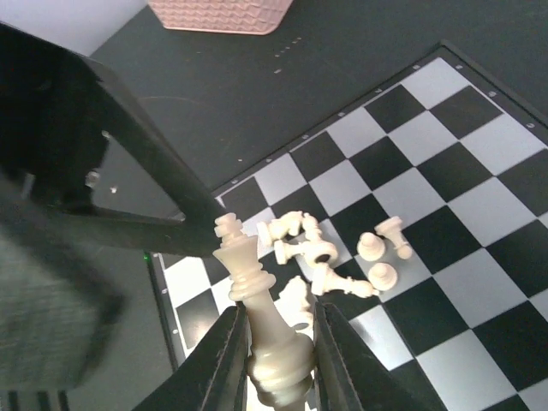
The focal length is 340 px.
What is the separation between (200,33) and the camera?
1.276 feet

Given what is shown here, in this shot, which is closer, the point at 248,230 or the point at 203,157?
the point at 248,230

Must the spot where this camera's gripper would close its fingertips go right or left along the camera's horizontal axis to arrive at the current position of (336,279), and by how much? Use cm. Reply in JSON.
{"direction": "right", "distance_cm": 3.5}

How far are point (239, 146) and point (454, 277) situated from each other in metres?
0.196

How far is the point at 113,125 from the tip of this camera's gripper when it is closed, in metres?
0.077

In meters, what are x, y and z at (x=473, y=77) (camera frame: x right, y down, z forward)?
(0.138, -0.087, 0.224)

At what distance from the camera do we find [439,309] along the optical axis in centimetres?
17.9

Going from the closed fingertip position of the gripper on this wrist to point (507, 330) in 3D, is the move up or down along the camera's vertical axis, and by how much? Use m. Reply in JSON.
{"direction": "down", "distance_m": 0.028}

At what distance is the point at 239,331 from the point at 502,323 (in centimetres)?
15.8

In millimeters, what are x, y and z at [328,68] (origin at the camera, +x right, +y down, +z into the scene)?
(51, -122, 295)

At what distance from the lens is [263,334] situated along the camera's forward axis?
8.6 cm

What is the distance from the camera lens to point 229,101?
1.068 feet

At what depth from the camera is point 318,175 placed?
0.784 ft

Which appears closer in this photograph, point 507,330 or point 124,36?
point 507,330

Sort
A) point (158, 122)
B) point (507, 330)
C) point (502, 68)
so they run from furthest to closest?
1. point (158, 122)
2. point (502, 68)
3. point (507, 330)

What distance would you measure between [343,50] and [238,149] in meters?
0.129

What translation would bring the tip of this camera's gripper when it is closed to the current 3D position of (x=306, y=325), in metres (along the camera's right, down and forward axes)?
(0.018, 0.035, 0.097)

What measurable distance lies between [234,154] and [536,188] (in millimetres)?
215

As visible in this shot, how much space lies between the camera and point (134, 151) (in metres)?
0.101

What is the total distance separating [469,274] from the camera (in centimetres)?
18.0

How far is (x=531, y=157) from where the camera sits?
0.629 feet

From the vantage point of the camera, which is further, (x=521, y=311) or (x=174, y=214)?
(x=174, y=214)

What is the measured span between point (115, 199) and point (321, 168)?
211mm

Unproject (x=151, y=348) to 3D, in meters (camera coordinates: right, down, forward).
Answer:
(-0.088, 0.105, 0.246)

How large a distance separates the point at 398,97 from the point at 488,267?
130 mm

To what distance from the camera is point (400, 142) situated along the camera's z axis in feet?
0.741

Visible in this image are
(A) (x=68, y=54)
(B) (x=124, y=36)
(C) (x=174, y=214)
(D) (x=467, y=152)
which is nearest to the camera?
(A) (x=68, y=54)
